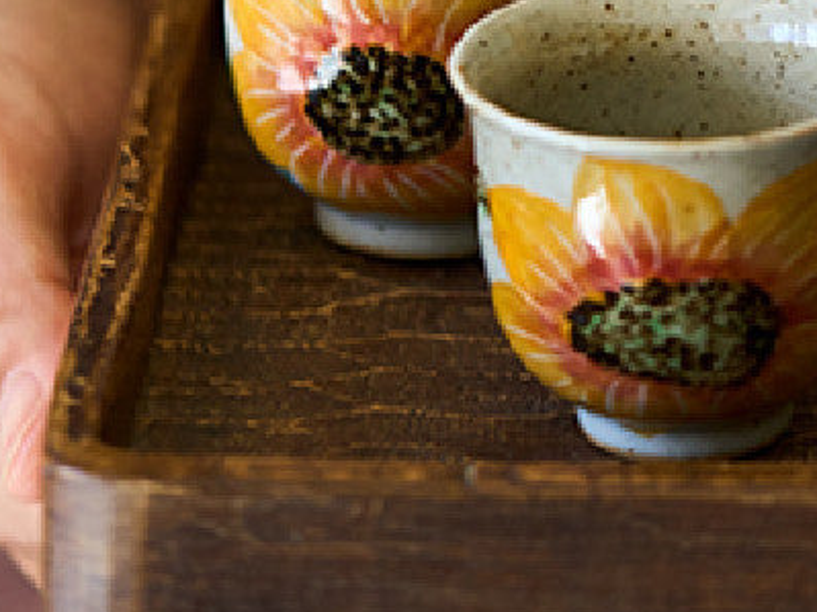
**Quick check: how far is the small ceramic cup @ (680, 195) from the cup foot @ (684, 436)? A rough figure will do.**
Roughly 4cm

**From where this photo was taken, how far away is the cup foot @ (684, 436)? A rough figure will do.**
Roughly 51cm

